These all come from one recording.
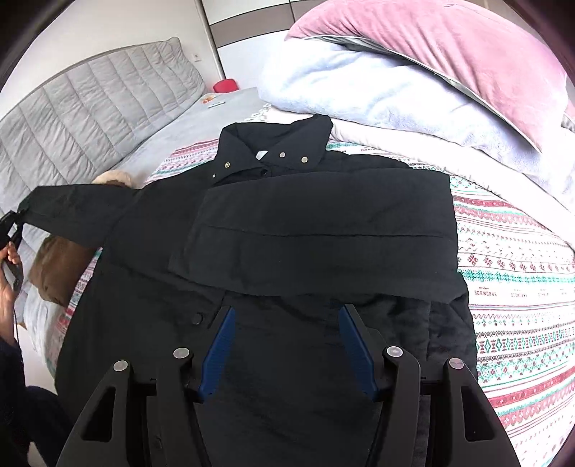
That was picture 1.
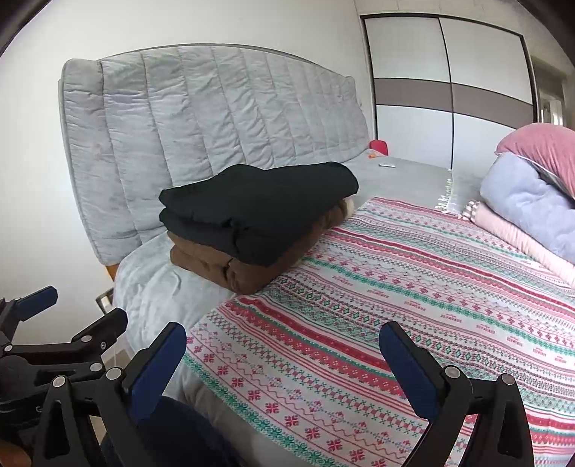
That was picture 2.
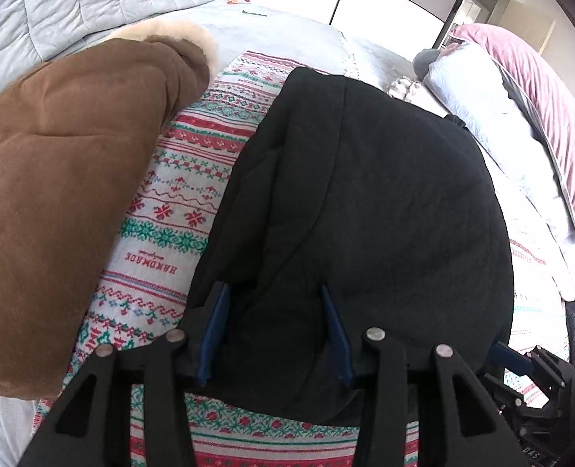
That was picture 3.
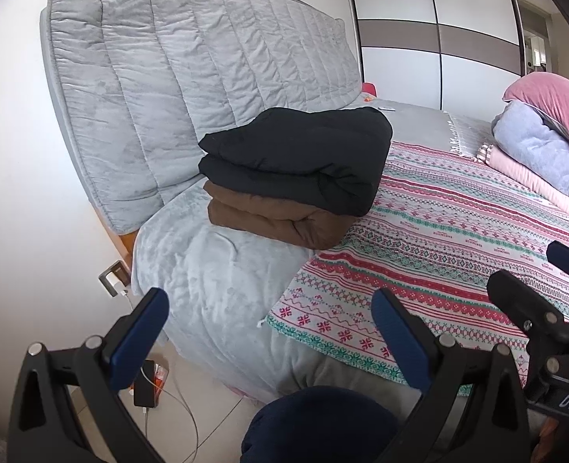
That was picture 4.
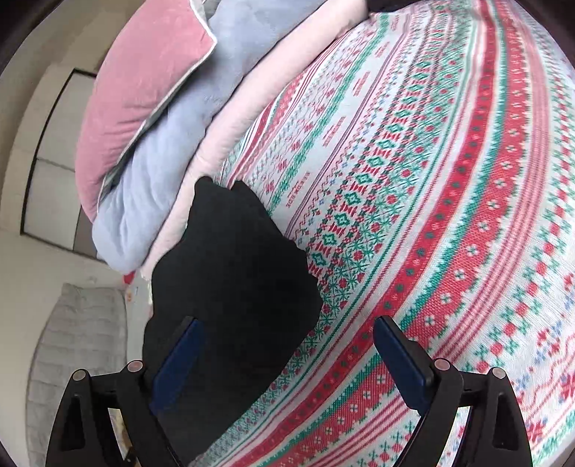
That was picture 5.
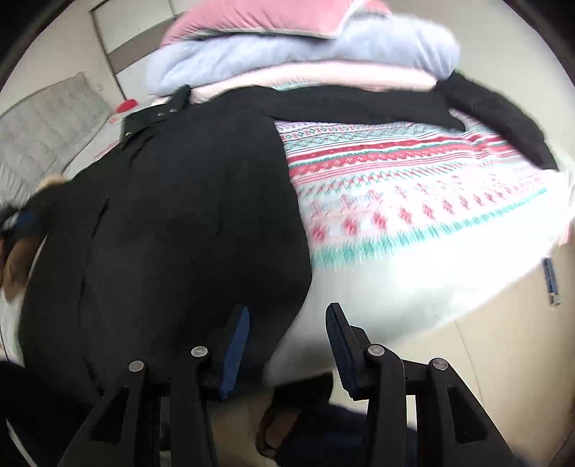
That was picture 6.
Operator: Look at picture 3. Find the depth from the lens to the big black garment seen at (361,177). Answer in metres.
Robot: ~0.143 meters
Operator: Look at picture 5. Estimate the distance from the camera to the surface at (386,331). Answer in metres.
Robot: ~0.093 meters
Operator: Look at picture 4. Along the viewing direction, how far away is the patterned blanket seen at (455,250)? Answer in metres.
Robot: ~0.342 meters
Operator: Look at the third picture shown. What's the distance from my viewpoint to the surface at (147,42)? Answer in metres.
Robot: ~0.140 meters
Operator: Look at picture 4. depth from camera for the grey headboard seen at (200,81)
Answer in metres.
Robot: ~0.472 meters
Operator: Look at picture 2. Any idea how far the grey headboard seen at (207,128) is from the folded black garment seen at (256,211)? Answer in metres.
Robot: ~0.465 meters
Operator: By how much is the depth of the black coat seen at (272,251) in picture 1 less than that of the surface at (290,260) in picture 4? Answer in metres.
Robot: 0.113 meters
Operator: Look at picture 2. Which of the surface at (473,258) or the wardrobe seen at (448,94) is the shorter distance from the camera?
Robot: the surface at (473,258)
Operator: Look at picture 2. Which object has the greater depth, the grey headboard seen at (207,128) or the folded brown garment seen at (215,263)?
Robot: the grey headboard
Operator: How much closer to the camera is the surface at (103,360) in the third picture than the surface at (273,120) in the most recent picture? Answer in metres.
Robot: 0.247 meters
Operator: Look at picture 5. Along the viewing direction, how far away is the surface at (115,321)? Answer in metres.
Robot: ~1.112 meters
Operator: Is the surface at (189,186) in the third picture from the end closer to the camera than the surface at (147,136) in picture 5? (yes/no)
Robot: no
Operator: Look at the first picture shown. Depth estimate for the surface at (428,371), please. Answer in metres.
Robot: ~0.064 meters
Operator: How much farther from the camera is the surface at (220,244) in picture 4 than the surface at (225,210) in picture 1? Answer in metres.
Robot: 0.094 meters
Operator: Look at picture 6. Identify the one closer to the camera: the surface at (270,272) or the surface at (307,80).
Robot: the surface at (270,272)
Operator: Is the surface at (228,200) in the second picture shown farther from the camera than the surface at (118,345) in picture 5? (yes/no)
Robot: no
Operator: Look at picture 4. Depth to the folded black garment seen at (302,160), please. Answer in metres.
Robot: ~0.310 meters
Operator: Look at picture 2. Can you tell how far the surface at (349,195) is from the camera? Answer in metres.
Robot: ~0.558 meters
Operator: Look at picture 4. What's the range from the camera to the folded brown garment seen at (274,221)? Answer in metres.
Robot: ~0.397 meters
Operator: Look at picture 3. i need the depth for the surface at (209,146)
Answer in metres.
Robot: ~0.221 meters
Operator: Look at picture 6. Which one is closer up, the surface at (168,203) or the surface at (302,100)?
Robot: the surface at (168,203)
